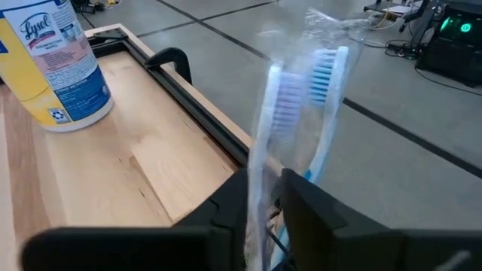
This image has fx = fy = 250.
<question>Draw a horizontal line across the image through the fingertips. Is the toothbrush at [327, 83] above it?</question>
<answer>Yes.</answer>
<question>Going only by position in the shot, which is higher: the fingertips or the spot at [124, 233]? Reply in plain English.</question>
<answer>In the shot, the fingertips appear higher than the spot at [124, 233].</answer>
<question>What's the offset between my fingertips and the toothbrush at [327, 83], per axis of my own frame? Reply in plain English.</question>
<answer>To get to the toothbrush at [327, 83]: 3 centimetres to the right, 4 centimetres up and 2 centimetres forward.</answer>
